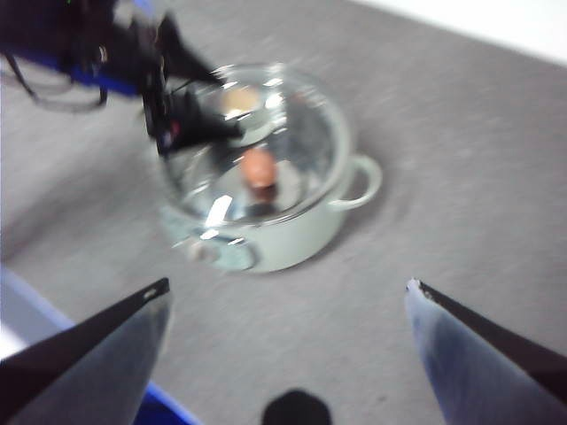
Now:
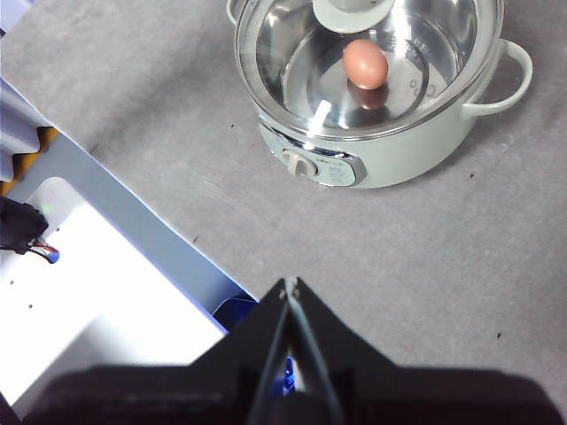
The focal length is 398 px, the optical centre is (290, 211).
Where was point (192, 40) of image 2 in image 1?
[98, 143]
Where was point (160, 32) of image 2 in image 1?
[66, 135]
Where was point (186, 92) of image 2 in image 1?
[89, 189]
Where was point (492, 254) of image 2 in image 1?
[369, 325]
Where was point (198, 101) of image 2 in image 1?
[101, 197]
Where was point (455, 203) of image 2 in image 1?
[337, 283]
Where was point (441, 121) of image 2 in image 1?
[317, 213]
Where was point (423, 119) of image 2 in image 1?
[303, 210]
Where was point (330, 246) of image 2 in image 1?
[231, 329]
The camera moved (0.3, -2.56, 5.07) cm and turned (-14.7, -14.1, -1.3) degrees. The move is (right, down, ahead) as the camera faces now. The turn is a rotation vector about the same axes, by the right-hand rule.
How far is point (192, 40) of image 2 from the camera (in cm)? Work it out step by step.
Same point in image 1: (98, 143)
Lens distortion: small
With the camera's turn undone = (98, 143) rotated by (14.7, 14.1, 1.3) degrees = (201, 38)
Parallax in x = 201 - 192 = 9 px, too small to triangulate
Depth ~ 59.6 cm
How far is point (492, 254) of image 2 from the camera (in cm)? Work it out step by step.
Same point in image 1: (369, 325)
Lens distortion: small
With the camera's turn undone = (369, 325) rotated by (14.7, 14.1, 1.3) degrees = (471, 227)
Parallax in y = 227 - 254 = -27 px
Pixels from centre = 227 - 211 = 16 px
Depth = (focal length * move down - pixels from centre * move ahead) / parallax = (398 * (-2.56) - 16 * 5.07) / (-27) = (-1018.88 - 81.12) / (-27) = -1100 / (-27) = 40.7 cm
